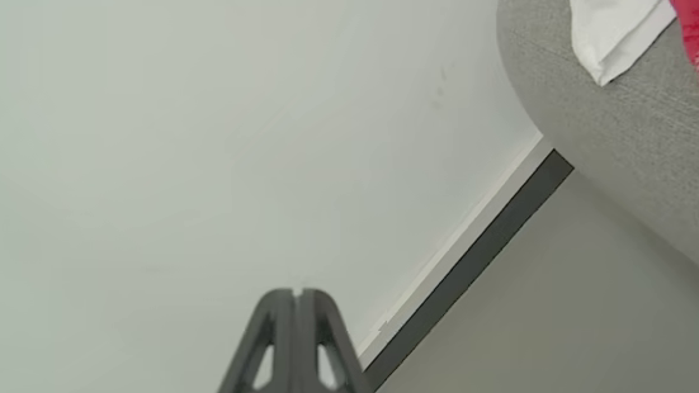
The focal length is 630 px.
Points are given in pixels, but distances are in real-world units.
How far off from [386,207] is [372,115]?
117 mm

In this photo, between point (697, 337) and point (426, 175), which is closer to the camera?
point (697, 337)

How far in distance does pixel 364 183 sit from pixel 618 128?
1.439 ft

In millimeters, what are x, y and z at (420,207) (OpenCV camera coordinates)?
(84, 14, 768)

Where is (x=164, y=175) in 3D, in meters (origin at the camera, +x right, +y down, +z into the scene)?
(-0.207, -0.024, 0.686)

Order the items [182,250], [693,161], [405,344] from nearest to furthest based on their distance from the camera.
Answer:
1. [693,161]
2. [182,250]
3. [405,344]

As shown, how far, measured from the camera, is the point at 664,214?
0.315 m

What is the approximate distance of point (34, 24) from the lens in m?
0.597

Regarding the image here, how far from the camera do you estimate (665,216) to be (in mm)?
311

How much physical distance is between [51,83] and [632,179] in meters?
0.545

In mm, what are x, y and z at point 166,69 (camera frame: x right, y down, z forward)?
(-187, -130, 639)

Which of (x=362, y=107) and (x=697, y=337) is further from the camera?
(x=362, y=107)

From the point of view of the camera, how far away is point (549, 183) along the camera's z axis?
782mm

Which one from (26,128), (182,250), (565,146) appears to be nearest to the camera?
(565,146)

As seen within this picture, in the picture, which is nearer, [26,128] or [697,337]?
[697,337]

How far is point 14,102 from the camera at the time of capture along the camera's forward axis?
2.042 ft

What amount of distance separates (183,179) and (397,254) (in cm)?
28.2

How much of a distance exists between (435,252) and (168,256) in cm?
33.4

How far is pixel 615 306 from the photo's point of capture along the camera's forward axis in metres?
0.638

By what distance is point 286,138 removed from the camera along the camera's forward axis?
69.6 centimetres

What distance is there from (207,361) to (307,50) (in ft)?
1.389

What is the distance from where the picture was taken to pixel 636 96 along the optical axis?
29.2 centimetres

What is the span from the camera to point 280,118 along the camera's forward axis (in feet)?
2.247
